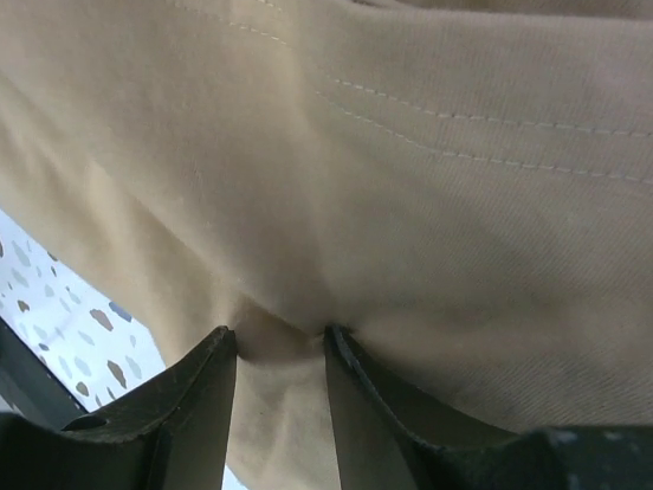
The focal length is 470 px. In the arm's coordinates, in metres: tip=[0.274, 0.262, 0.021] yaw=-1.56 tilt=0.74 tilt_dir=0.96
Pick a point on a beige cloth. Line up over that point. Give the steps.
Beige cloth: at (276, 163)
Going straight down, the gripper lands at: (279, 336)
Error right in the image ≈ 0.001 m
Error up in the image ≈ 0.056 m
Image right, in the arm's axes = (cos(yaw), sin(yaw)) = (cos(-1.56), sin(-1.56)) = (0.011, -1.000)
Image up, in the arm's axes = (-sin(yaw), cos(yaw)) = (1.000, 0.011)
Move = error right × image right + error up × image up = 0.001 × (0.011, -1.000) + 0.056 × (1.000, 0.011) = (0.056, 0.000) m
Goal = tip + move = (0.274, 0.262) + (0.056, 0.000) = (0.330, 0.262) m
Length of the move = √(0.056² + 0.000²) = 0.056 m
Lined up to begin with (within 0.02 m)? 0.056 ≥ 0.02, so no
